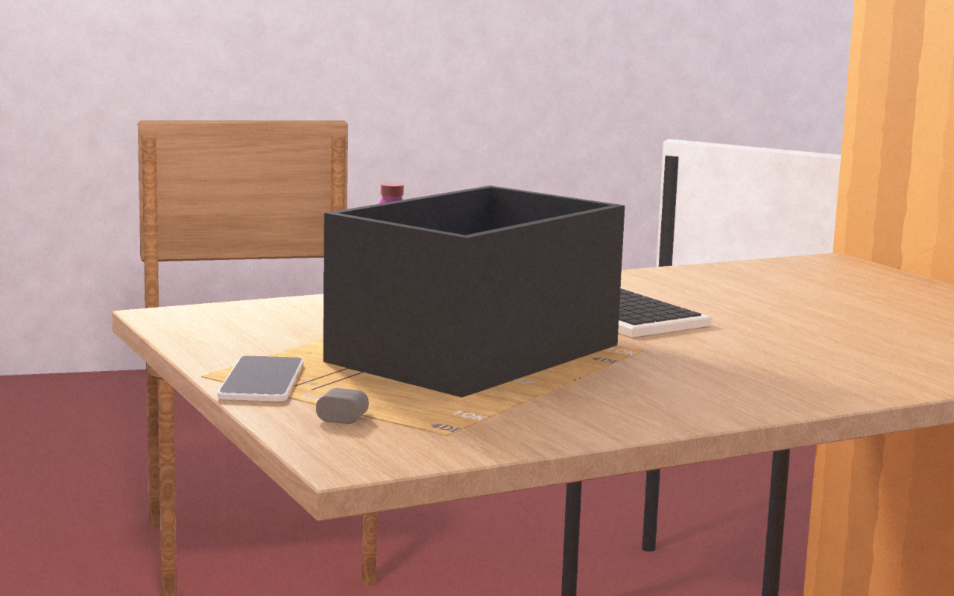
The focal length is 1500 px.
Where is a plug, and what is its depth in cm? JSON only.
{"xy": [342, 405], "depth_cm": 146.4}
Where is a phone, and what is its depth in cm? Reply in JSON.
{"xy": [261, 379], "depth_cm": 158.0}
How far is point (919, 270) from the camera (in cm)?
226.8
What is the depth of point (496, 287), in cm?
158.2
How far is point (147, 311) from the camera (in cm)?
189.8
